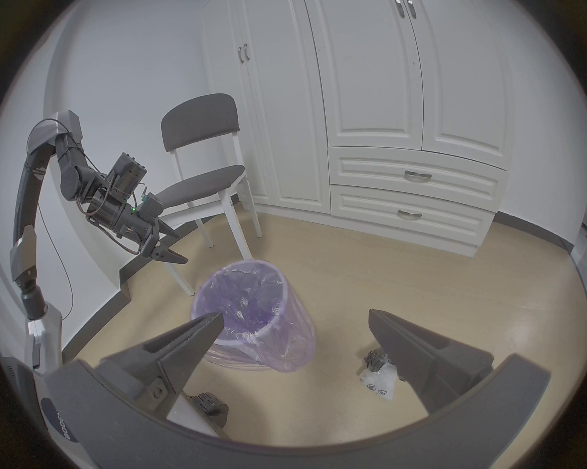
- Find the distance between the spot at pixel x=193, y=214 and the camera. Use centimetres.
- roughly 44 centimetres
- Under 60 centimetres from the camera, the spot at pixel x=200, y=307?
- yep
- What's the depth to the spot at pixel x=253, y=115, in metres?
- roughly 0.76 metres
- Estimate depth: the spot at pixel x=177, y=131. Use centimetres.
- roughly 55 centimetres
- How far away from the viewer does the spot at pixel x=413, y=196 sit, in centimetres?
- roughly 57 centimetres
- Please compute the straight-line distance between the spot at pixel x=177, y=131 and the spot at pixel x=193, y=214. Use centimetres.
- roughly 49 centimetres
